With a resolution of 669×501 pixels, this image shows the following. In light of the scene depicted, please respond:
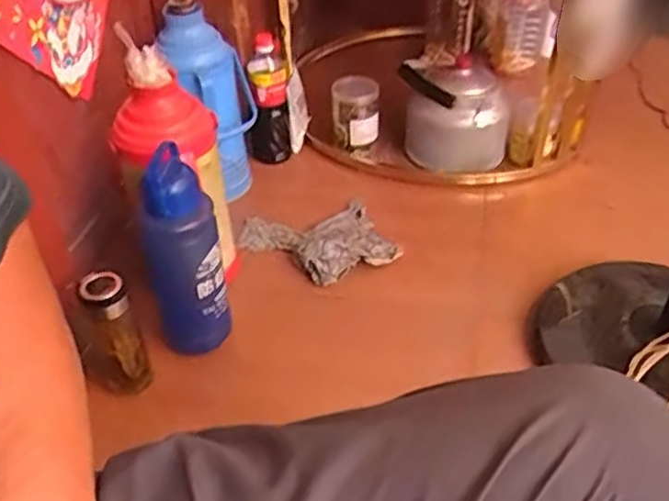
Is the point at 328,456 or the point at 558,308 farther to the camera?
the point at 558,308

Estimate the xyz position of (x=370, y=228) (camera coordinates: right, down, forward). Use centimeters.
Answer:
(6.6, -3.9, 119.7)

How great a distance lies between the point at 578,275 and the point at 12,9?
94.4cm

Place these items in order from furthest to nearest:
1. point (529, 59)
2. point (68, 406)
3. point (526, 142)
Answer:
point (529, 59) → point (526, 142) → point (68, 406)

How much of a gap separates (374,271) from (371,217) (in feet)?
0.49

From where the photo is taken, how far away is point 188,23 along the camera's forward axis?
3.534 feet

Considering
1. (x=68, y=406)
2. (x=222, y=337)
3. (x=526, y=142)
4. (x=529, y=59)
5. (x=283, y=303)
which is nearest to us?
(x=68, y=406)

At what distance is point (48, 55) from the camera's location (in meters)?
0.93

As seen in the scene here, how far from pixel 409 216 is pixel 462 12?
0.53 m

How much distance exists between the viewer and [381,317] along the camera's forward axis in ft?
3.49

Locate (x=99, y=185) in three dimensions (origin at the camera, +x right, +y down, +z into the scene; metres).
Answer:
(-0.382, -0.105, 1.087)

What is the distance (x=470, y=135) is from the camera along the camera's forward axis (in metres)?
1.29

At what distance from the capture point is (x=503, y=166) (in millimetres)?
1315

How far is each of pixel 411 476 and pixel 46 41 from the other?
831mm

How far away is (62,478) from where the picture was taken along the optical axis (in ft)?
1.00

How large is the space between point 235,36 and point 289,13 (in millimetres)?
174

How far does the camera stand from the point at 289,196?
1.46 m

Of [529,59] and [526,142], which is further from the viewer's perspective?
[529,59]

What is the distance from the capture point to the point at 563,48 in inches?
43.38

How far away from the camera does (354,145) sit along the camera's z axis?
1.32 meters

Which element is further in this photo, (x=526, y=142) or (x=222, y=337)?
(x=526, y=142)

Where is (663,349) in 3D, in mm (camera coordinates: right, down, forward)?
(443, 133, 887)

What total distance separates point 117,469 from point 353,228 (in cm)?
85.7
